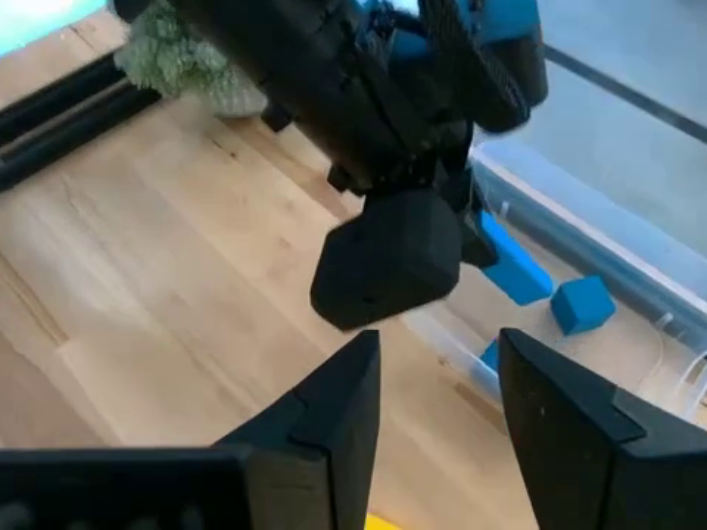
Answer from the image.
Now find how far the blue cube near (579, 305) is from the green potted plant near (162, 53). About 14.3 inches, straight-line.
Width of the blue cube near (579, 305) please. Looks like 1.5 inches.
